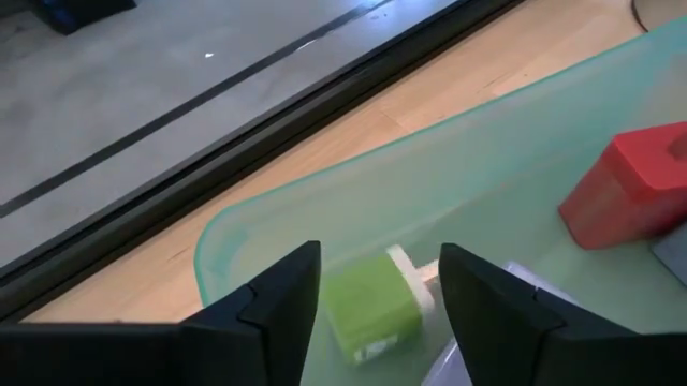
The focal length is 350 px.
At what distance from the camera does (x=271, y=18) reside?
74.13 inches

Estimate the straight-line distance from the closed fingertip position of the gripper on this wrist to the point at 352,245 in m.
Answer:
0.074

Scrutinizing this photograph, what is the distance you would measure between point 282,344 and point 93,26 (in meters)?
2.690

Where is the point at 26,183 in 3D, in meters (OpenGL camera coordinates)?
(-1.324, 0.052, -1.421)

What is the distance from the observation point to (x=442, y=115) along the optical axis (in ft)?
0.746

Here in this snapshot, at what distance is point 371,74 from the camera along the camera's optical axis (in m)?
0.239

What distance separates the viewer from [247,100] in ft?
5.164

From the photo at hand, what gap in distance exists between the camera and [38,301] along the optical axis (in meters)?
0.179

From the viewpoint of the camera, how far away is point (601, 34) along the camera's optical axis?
255 mm

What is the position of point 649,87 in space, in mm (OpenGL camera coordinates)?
(189, 68, -215)

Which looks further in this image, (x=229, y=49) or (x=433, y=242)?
(x=229, y=49)

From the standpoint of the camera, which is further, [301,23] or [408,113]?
[301,23]

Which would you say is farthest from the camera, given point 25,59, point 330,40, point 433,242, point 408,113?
point 25,59

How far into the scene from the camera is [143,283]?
0.184 m

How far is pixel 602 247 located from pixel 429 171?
0.093m

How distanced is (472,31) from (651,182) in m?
0.189

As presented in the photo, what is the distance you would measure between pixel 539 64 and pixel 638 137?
13.4 centimetres

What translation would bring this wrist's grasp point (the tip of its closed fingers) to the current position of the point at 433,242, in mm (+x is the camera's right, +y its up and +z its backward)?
(35, -5, -70)

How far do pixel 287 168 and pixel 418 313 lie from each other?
0.123m

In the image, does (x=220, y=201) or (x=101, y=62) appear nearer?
(x=220, y=201)

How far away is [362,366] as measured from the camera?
0.497ft

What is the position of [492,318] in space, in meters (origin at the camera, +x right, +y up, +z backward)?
(0.031, -0.026, -0.073)

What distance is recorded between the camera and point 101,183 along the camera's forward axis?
1.392 meters

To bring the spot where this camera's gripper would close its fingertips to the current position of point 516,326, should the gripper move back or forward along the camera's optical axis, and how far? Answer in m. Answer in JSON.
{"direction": "back", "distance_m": 0.045}

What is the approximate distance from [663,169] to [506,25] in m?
0.194

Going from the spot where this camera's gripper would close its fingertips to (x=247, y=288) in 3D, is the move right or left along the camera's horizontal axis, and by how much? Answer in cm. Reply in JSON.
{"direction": "left", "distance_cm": 3.1}

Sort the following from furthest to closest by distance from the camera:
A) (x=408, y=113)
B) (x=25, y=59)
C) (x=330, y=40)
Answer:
(x=25, y=59) → (x=330, y=40) → (x=408, y=113)
